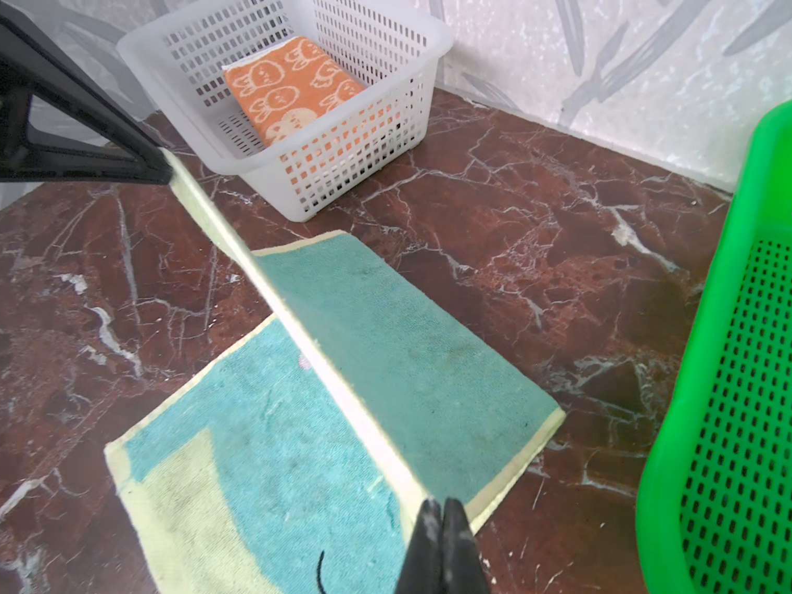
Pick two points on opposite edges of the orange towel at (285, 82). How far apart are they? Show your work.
True size ≈ 13.0 cm
Opposite edges: (243, 109), (328, 56)
Size in pixels = √((328 - 243)² + (109 - 56)²) = 100 px
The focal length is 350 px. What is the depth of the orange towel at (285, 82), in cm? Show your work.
Depth = focal length × true size / size in pixels = 350 × 13.0 / 100 = 45.5 cm
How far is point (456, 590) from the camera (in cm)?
6.5
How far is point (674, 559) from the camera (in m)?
0.14
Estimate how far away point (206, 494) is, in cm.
26.9
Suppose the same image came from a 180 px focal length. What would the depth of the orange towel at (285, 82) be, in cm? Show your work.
Depth = focal length × true size / size in pixels = 180 × 13.0 / 100 = 23.4 cm
